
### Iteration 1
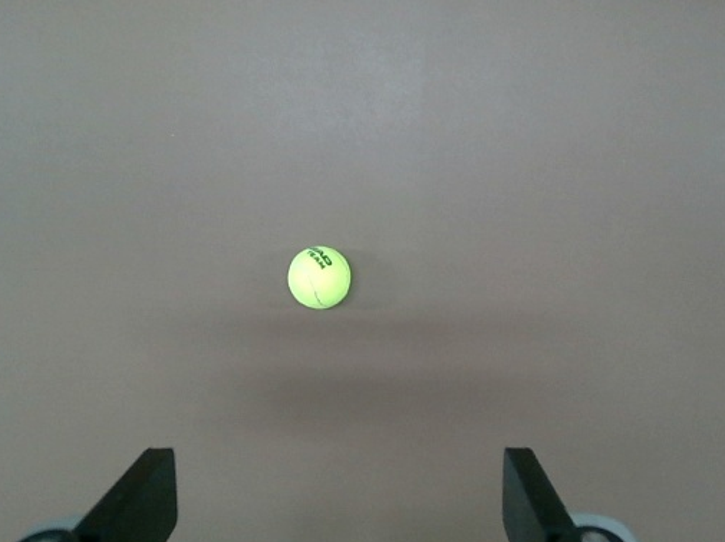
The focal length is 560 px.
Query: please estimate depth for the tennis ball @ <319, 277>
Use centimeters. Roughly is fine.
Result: Approx. 56 cm.

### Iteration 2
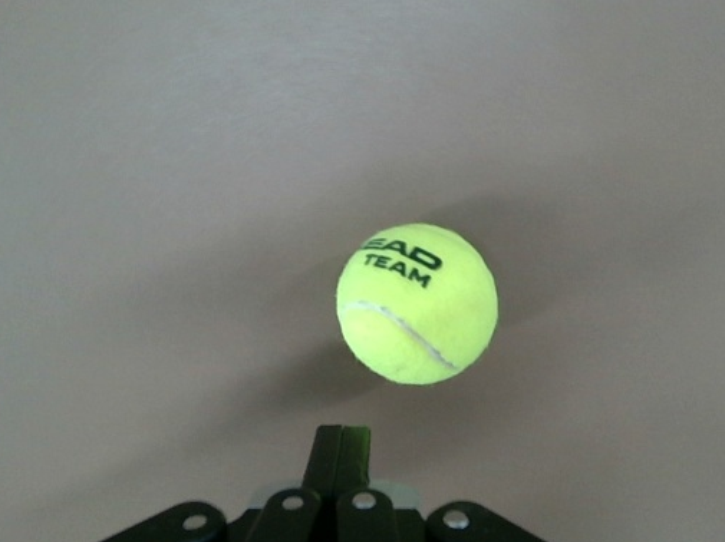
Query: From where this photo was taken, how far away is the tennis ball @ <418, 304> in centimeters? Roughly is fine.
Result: Approx. 20 cm.
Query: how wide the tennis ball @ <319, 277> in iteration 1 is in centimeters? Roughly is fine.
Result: Approx. 7 cm.
